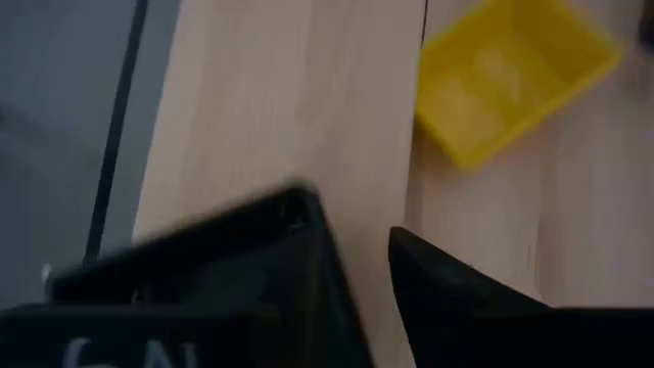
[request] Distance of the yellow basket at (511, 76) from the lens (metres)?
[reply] About 0.294 m.
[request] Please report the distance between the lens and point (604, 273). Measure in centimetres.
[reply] About 27.0 cm.
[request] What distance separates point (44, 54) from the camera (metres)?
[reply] About 1.203 m.
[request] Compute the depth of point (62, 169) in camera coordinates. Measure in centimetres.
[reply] About 114.0 cm.
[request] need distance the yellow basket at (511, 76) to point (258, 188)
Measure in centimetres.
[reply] About 24.5 cm.
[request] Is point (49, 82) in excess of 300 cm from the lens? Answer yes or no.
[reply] No.
